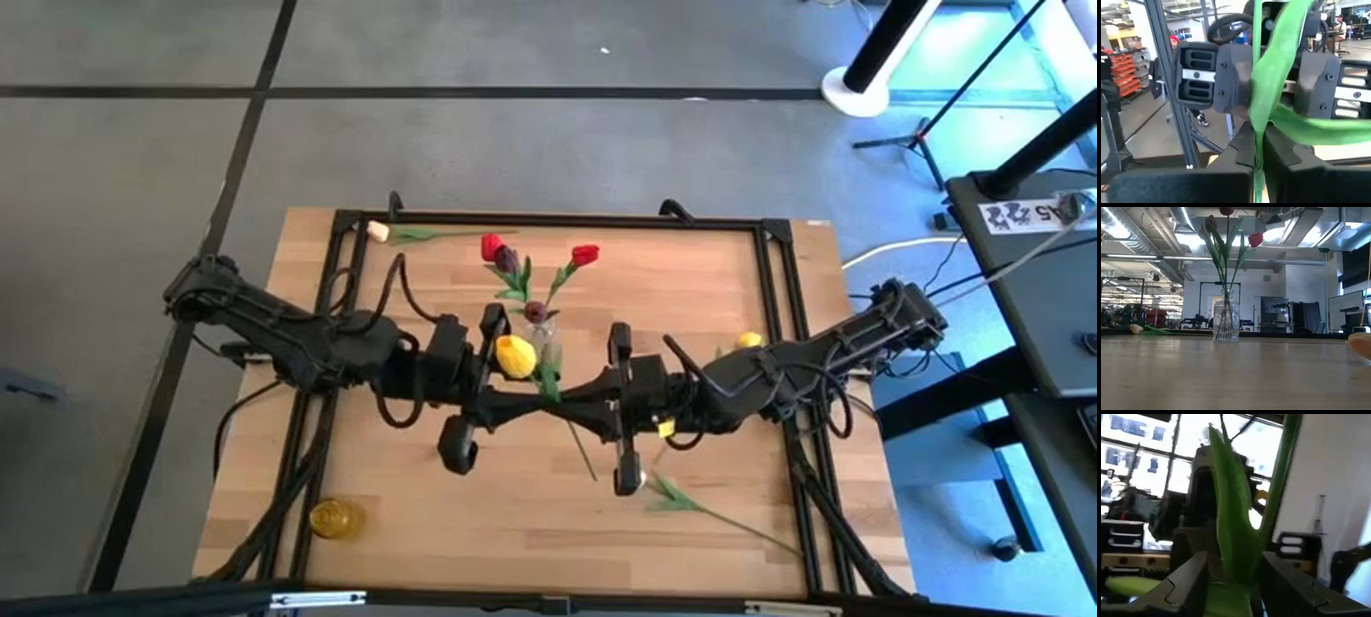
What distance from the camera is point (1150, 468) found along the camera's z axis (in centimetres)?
316.4

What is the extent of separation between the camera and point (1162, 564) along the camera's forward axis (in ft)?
0.559

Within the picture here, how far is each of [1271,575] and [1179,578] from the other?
3.7cm

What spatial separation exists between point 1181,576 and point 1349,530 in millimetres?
3898

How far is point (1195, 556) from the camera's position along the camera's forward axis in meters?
0.094

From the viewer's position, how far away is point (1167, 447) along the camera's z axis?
3.107 metres

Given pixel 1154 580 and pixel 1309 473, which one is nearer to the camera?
pixel 1154 580

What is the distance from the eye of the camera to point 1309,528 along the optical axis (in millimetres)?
3599

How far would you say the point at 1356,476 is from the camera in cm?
349.2

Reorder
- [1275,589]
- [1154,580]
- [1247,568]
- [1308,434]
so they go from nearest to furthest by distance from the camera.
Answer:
[1275,589]
[1247,568]
[1154,580]
[1308,434]

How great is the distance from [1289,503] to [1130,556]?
3.505 metres

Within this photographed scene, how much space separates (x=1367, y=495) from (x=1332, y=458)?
2.490ft

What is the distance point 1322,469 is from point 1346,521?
865 millimetres

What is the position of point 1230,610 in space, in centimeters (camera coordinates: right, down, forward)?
(-0.3, 4.9, 11.4)

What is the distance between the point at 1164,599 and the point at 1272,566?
1.75 inches

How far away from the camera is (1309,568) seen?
196 millimetres

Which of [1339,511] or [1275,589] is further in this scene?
[1339,511]

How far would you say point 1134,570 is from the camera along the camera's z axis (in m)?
0.165

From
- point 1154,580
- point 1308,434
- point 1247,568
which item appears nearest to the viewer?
point 1247,568

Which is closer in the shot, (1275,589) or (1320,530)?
(1275,589)

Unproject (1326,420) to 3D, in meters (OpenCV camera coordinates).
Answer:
(1.310, -1.382, 3.409)

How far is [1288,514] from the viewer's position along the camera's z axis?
3.573 meters

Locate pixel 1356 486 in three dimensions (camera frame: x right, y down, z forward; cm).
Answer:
(178.1, -42.4, 350.3)
